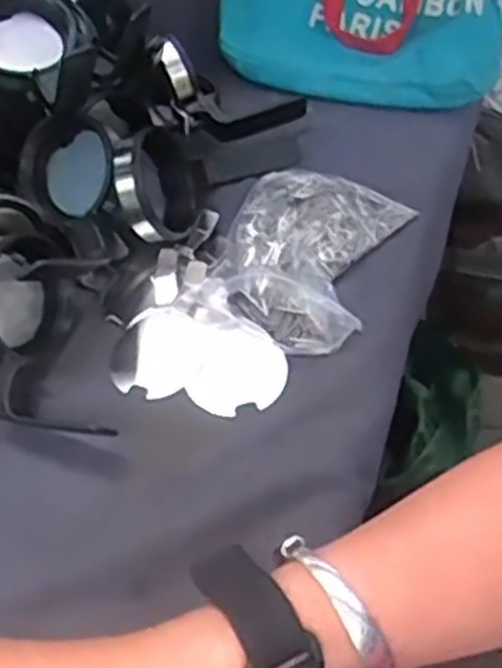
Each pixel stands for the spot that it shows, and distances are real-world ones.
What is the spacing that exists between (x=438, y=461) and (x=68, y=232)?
447 mm

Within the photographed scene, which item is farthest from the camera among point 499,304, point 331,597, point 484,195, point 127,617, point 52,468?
point 484,195

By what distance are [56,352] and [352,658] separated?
0.247 metres

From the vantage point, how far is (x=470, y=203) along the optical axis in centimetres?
119.2

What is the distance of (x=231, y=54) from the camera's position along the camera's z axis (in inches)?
25.35

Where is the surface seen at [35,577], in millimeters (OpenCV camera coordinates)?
(-99, 111, 411)

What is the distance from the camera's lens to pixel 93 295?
1.737 feet

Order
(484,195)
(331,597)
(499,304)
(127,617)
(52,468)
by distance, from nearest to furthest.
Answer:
(331,597) → (127,617) → (52,468) → (499,304) → (484,195)

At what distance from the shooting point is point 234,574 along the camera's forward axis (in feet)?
1.048

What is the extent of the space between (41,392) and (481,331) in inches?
27.77

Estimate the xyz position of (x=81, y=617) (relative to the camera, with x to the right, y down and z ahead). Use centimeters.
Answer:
(-7.5, 12.5, 39.9)

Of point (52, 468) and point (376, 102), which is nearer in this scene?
point (52, 468)

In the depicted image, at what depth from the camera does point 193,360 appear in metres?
0.482

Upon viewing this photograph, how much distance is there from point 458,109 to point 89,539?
39.9cm

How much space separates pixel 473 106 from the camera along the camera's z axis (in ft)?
2.020

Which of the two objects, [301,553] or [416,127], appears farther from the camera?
[416,127]

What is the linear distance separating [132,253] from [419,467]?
400 millimetres

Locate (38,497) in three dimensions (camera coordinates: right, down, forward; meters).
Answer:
(-0.106, 0.081, 0.439)

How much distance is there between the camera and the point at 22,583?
1.344 feet

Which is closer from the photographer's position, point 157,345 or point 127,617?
point 127,617

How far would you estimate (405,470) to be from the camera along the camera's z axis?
0.809 meters

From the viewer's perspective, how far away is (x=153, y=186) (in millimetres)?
552

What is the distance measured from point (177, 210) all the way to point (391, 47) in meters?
0.203
